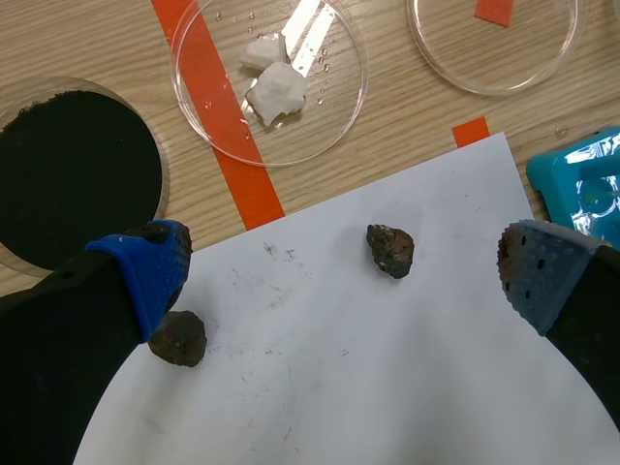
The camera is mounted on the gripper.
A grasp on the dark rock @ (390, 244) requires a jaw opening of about 2 cm.
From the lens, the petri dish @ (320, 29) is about 19 cm away.
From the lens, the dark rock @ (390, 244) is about 17 cm away.
